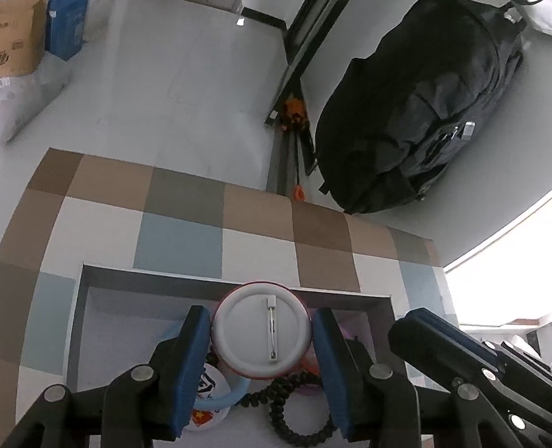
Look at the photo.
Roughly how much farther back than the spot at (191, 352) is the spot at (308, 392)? Something like 10 centimetres.
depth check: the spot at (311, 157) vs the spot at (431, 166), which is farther The spot at (311, 157).
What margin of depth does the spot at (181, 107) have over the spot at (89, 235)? 79 centimetres farther.
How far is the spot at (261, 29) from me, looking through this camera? Approximately 186 centimetres.
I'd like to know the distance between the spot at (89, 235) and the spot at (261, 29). About 221 centimetres, straight-line.
